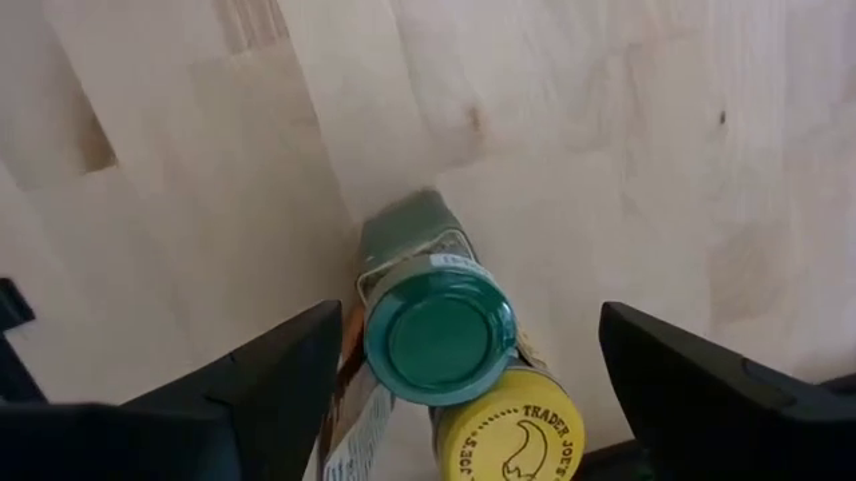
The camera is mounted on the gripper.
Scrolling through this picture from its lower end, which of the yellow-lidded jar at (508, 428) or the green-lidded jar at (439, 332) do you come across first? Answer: the yellow-lidded jar
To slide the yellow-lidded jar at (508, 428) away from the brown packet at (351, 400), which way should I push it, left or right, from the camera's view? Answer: right
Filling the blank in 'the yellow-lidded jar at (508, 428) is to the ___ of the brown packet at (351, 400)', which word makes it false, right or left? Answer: left
